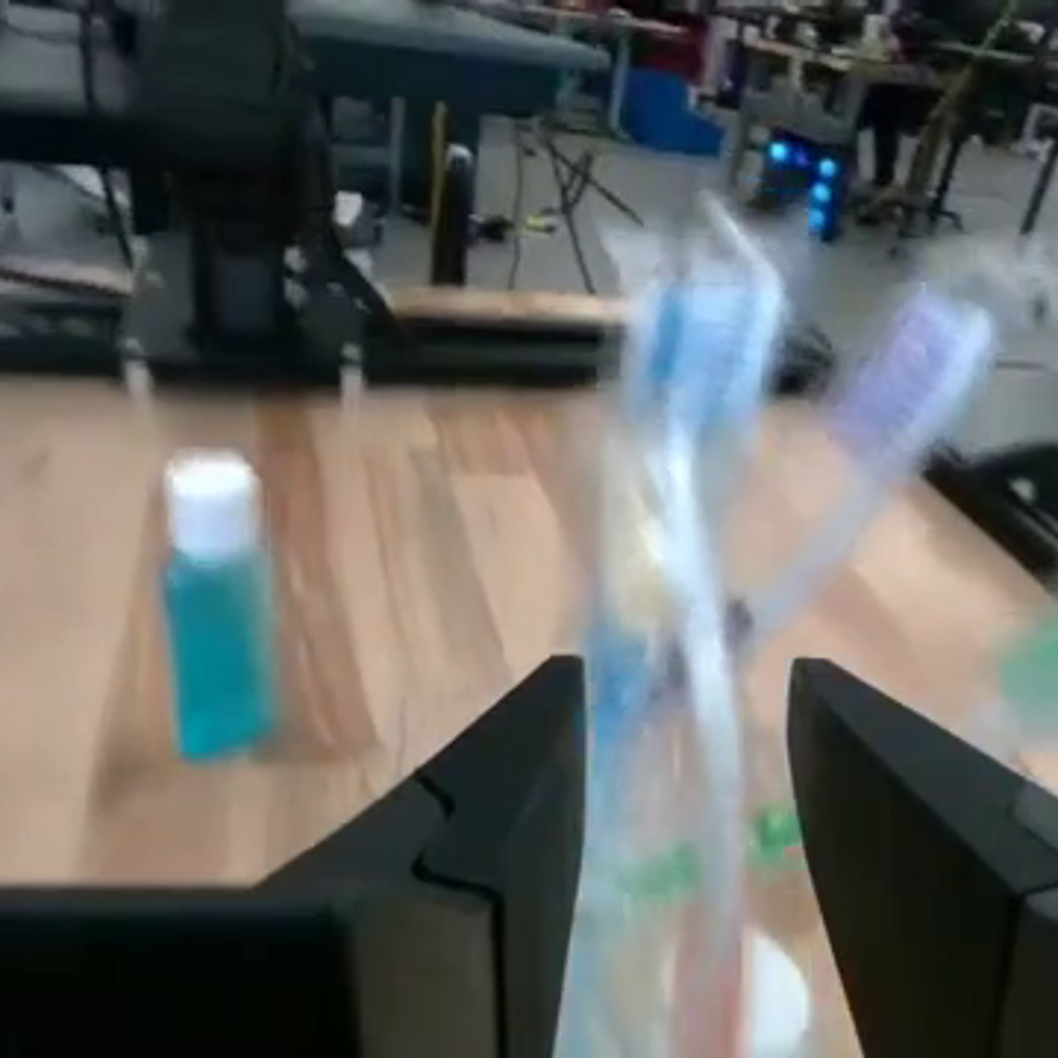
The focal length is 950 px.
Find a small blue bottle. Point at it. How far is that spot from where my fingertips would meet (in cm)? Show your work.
Where the fingertips would meet: at (686, 694), depth ≈ 10.9 cm
Small blue bottle: at (221, 603), depth ≈ 26.4 cm
Forward = object depth − fingertip depth = 26.4 − 10.9 = 15.5 cm
Right of the fingertips ≈ -11.4 cm
Down from the fingertips ≈ 0.1 cm
Straight-line distance = √(forward² + right² + down²) = √(15.5² + (-11.4)² + 0.1²) = 19.2 cm
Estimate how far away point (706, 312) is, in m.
0.158
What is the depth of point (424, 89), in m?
0.925
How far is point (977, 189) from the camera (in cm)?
512.4
